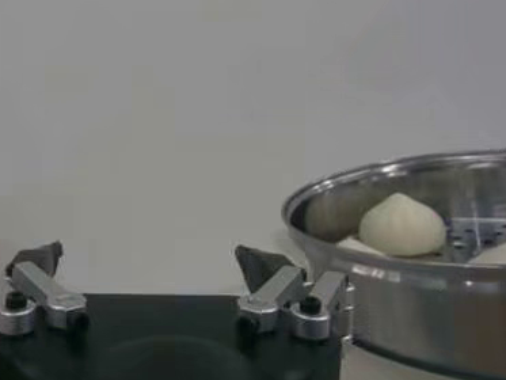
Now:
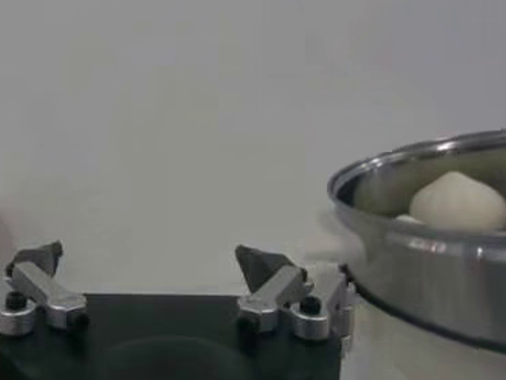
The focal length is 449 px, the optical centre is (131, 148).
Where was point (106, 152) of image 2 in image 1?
[75, 166]
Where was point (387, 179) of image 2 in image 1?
[338, 200]
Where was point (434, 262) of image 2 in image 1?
[375, 287]
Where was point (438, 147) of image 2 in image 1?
[383, 169]
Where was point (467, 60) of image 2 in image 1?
[417, 82]
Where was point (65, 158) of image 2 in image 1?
[34, 171]
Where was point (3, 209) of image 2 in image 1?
out of view
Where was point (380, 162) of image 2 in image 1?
[331, 183]
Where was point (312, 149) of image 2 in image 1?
[274, 165]
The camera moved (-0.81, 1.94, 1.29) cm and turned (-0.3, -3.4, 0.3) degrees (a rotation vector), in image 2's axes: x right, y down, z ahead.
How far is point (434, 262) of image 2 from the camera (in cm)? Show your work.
Match in image 1: (375, 287)
Lens distortion: small
Without the rotation = (375, 287) rotated by (0.3, 3.4, -0.3) degrees = (411, 288)
Shift in y = 288 - 262 = 26 px
Pixels from centre = 288 - 148 = 140 px
Depth = (focal length * move down - pixels from centre * move ahead) / shift = (449 * 1.94 - 140 * 1.29) / 26 = (871.06 - 180.6) / 26 = 690.46 / 26 = 26.6 cm
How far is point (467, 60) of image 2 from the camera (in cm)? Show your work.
Match in image 1: (417, 82)
Lens distortion: small
Without the rotation = (417, 82) rotated by (0.3, 3.4, -0.3) degrees = (456, 75)
Shift in y = 75 - 60 = 15 px
Pixels from centre = 75 - 148 = -73 px
Depth = (focal length * move down - pixels from centre * move ahead) / shift = (449 * 1.94 - (-73) * 1.29) / 15 = (871.06 - (-94.17)) / 15 = 965.23 / 15 = 64.3 cm
